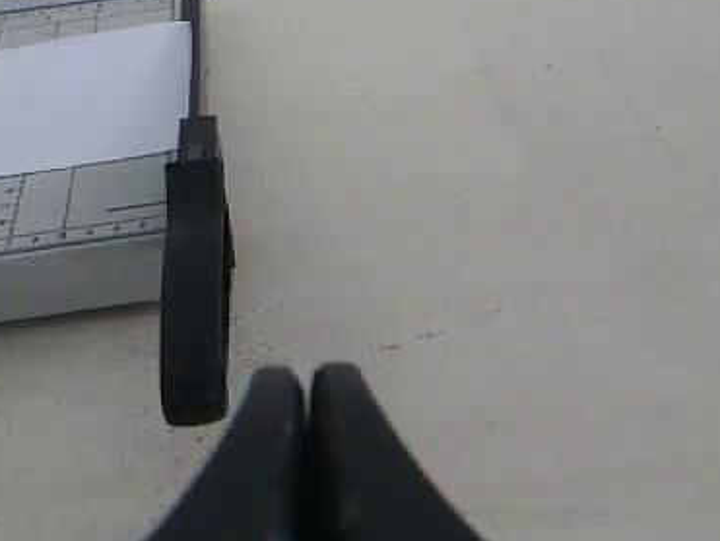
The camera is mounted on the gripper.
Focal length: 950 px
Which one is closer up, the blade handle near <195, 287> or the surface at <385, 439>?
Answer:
the surface at <385, 439>
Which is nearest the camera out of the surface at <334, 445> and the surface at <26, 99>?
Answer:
the surface at <334, 445>
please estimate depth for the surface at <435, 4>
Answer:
approximately 541 mm
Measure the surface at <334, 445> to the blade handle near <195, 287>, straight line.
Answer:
approximately 193 mm
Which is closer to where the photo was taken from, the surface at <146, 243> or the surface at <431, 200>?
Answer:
the surface at <146, 243>
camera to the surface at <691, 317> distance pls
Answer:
approximately 357 mm
